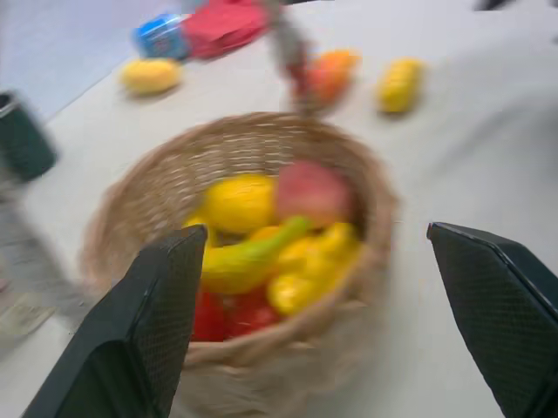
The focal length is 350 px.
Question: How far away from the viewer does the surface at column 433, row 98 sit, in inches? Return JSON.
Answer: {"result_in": 15.6}

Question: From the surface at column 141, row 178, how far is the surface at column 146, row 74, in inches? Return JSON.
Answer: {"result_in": 14.9}

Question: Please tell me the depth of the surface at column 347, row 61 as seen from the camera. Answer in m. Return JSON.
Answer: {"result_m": 0.425}

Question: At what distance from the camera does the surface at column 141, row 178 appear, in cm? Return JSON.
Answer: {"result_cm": 25.7}

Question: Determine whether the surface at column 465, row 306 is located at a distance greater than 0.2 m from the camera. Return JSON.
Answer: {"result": false}

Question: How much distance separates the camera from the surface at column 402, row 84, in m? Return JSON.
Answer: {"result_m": 0.373}

